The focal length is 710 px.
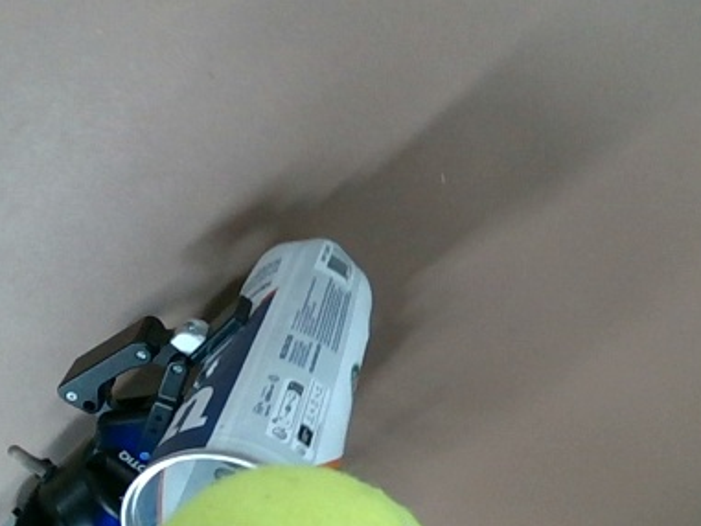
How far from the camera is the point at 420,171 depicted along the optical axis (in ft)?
1.28

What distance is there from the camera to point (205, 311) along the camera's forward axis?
17.39 inches

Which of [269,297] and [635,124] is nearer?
[269,297]

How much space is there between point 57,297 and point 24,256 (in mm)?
32

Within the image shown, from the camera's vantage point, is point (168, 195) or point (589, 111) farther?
point (168, 195)

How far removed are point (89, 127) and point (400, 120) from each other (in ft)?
0.55

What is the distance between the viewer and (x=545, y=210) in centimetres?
39.7

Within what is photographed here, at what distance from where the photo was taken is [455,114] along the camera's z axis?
1.231 ft

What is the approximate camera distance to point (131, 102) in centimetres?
38.3

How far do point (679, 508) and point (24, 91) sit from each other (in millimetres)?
503

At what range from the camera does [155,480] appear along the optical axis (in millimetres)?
256

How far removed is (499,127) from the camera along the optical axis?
377 millimetres

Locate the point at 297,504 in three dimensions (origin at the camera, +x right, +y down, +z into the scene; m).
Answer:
(-0.009, 0.039, 0.113)

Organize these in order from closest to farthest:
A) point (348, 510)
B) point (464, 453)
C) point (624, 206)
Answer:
point (348, 510)
point (624, 206)
point (464, 453)

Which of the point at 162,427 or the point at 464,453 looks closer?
the point at 162,427

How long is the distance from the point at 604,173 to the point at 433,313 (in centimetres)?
12.5

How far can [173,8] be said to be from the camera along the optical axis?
359 mm

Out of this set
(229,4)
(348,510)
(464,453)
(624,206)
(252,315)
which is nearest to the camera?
(348,510)

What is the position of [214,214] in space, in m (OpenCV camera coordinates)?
(-0.078, -0.027, 0.411)

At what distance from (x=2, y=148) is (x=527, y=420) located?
0.36 m

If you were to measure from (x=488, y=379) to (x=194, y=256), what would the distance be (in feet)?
0.66

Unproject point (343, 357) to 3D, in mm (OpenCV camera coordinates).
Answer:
(-3, 43, 320)

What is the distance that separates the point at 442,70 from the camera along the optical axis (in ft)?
1.20
